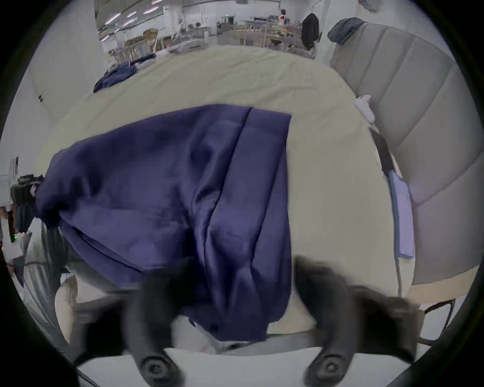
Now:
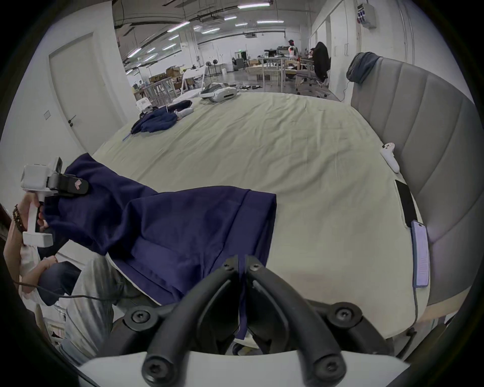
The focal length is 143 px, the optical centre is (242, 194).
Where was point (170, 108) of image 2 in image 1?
[133, 62]
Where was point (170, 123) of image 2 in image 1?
[128, 74]
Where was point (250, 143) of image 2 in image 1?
[196, 78]
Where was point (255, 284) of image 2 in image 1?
on the gripper
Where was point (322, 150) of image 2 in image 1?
[277, 83]
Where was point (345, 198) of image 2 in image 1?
[297, 123]
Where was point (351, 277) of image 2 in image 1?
[299, 217]
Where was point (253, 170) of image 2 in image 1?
[189, 96]
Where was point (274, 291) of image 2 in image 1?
on the gripper
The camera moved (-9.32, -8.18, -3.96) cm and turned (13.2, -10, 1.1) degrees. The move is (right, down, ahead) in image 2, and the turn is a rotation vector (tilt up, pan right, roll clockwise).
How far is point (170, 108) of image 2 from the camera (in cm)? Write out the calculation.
Match in image 1: (133, 62)
Lens distortion: too large to triangulate
Estimated depth ≈ 68.1 cm
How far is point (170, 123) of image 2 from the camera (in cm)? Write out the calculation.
Match in image 1: (128, 74)
Lens distortion: too large to triangulate
Estimated depth ≈ 58.2 cm
